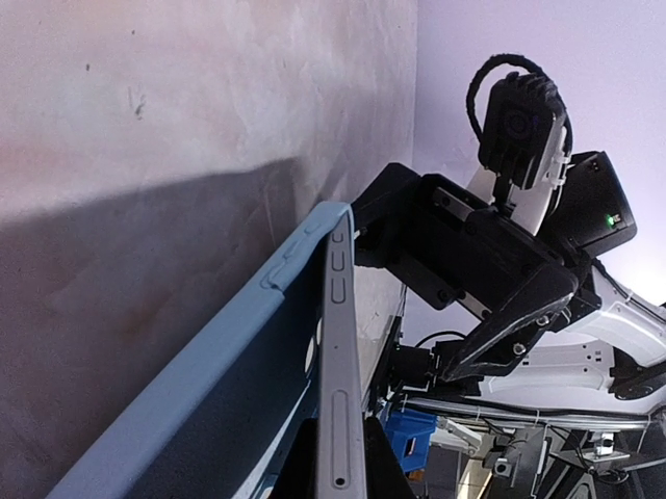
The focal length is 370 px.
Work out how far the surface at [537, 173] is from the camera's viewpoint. About 6.1 in
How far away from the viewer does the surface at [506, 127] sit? About 6.1 in
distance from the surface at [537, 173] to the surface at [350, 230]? About 4.0 in
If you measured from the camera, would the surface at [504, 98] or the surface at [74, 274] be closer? The surface at [74, 274]
